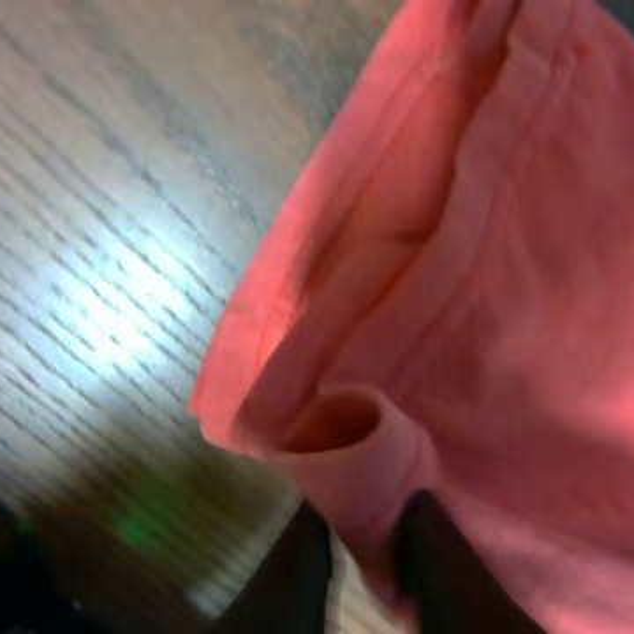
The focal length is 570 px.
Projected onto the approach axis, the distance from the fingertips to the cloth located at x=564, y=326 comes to 0.08 metres.
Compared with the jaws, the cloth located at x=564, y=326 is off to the right.
